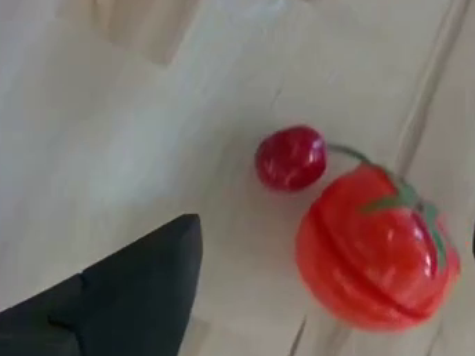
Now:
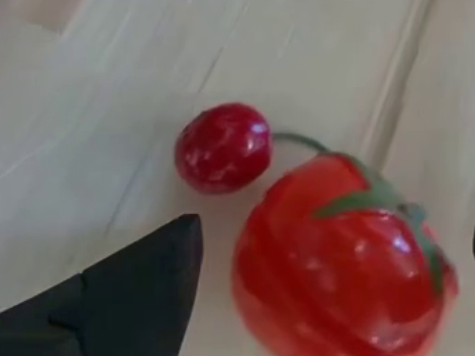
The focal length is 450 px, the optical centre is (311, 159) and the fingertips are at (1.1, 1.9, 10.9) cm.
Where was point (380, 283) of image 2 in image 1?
[404, 261]
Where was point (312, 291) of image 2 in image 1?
[354, 263]
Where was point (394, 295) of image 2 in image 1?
[413, 270]
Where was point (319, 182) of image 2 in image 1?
[360, 188]
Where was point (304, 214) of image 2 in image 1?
[349, 210]
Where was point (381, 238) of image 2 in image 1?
[405, 229]
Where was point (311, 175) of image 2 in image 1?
[355, 182]
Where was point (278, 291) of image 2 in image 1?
[329, 262]
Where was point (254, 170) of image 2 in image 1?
[313, 176]
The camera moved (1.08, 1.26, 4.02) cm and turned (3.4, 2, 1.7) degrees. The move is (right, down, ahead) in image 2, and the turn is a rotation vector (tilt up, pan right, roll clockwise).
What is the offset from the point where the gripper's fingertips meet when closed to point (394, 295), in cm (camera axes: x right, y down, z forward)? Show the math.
Same point in image 1: (413, 270)
Lens distortion: small
Corrected for the turn = (413, 270) rotated by (-3.4, -2, -1.7) degrees = (402, 295)
Disparity in x = 402 − 394 = 8 px, too small to triangulate
Depth ≈ 10.5 cm
Right of the camera = (x − centre x) × depth / focal length = (394 − 311) × 10.5 / 450 = 1.9 cm
Down from the camera = (y − centre y) × depth / focal length = (295 − 159) × 10.5 / 450 = 3.2 cm
From the fingertips = (right, down, depth) − fingertips = (1.9, 3.2, 10.5) − (1.1, 1.9, 10.9) = (0.8, 1.3, -0.4) cm
Between the fingers? maybe
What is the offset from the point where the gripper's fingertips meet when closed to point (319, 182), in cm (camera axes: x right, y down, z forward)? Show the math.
Same point in image 1: (360, 188)
Lens distortion: small
Corrected for the turn = (360, 188) rotated by (-3.4, -2, -1.7) degrees = (346, 214)
Disparity in y = 214 − 182 = 32 px
Pixels from centre = 214 − 159 = 55 px
Depth = (focal length × move down − pixels from centre × move ahead) / disparity = (450 × 1.26 − 55 × 4.02) / 32 = (567 − 221.1) / 32 = 345.9 / 32 = 10.8 cm
Right of the camera = (x − centre x) × depth / focal length = (319 − 311) × 10.8 / 450 = 0.2 cm
Down from the camera = (y − centre y) × depth / focal length = (182 − 159) × 10.8 / 450 = 0.6 cm
From the fingertips = (right, down, depth) − fingertips = (0.2, 0.6, 10.8) − (1.1, 1.9, 10.9) = (-0.9, -1.3, -0.1) cm
Between the fingers? maybe
